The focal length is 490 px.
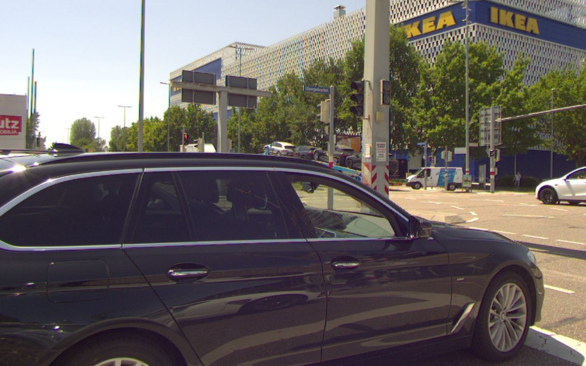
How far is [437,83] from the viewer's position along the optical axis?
175ft

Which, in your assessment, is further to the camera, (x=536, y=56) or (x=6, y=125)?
(x=536, y=56)

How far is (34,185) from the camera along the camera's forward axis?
217 cm

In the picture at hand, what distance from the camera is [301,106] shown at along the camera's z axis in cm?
7226

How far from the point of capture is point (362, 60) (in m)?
11.6

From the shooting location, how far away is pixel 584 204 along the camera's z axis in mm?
18911

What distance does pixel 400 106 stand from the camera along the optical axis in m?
58.4

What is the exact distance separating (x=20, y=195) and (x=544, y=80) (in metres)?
62.5

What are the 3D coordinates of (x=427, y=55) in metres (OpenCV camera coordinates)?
(17.48, -16.09, 65.51)

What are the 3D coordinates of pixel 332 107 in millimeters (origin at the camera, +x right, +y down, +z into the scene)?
(5348, -10096, 68477)

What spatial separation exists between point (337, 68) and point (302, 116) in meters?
10.0

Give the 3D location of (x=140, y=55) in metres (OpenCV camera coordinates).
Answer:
(-7.23, -5.77, 22.53)

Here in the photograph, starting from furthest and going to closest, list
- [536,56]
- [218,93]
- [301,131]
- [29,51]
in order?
[536,56] → [301,131] → [29,51] → [218,93]

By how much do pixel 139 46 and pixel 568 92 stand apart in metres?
47.9

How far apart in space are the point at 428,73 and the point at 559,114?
13.9 meters

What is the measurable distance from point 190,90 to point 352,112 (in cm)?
1781

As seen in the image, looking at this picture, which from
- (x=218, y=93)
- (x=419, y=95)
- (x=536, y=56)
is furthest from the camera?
(x=536, y=56)

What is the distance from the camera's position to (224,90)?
1105 inches

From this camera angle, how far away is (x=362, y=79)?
11458 mm

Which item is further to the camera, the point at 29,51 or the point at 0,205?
the point at 29,51

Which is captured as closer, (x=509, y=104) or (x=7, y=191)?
(x=7, y=191)

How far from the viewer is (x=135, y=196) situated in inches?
94.1

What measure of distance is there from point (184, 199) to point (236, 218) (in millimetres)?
479
